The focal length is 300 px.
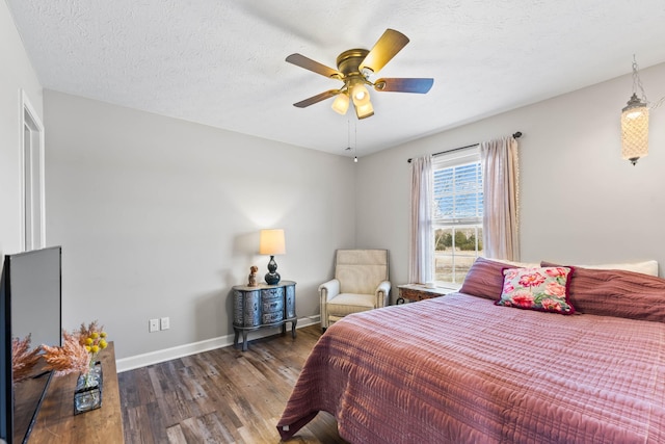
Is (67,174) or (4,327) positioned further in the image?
(67,174)

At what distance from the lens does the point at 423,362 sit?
4.60 ft

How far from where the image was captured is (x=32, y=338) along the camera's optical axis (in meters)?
1.23

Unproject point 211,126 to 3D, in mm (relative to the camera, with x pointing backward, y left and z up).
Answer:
(-3371, 1374, 1085)

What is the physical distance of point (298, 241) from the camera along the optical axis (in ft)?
13.4

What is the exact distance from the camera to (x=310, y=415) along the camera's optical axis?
192cm

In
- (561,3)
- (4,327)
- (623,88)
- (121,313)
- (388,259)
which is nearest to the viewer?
(4,327)

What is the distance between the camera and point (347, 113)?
304 cm

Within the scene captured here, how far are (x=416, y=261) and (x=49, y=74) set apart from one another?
12.8 feet

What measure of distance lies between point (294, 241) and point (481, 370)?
3040 millimetres

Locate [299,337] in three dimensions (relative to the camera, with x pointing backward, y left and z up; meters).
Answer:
(-3.71, 0.41, -1.44)

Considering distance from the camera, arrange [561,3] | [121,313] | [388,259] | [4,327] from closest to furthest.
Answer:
[4,327] < [561,3] < [121,313] < [388,259]

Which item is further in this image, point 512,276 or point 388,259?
point 388,259

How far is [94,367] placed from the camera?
1555 millimetres

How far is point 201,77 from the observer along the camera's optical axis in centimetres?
233

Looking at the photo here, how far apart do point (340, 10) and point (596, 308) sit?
8.36 ft

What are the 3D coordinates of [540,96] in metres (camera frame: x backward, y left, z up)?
(-2.71, -1.90, 1.15)

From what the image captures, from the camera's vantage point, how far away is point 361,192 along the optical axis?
15.5ft

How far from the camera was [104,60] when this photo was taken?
211 cm

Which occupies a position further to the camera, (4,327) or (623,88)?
(623,88)

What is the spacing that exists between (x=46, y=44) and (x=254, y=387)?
2861 mm

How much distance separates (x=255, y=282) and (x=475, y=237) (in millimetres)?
2603

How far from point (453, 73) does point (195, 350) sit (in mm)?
3618
